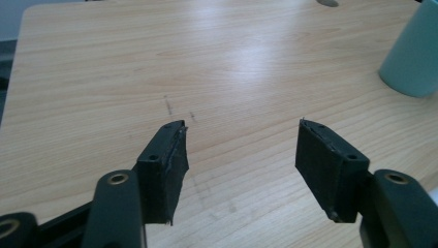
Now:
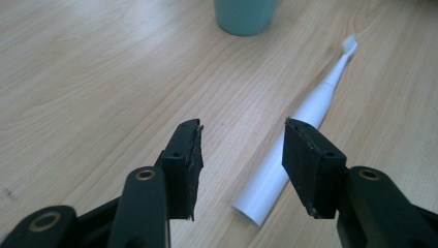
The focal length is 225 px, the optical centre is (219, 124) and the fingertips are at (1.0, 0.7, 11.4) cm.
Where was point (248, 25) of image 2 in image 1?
[413, 86]
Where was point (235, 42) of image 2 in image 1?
[394, 95]
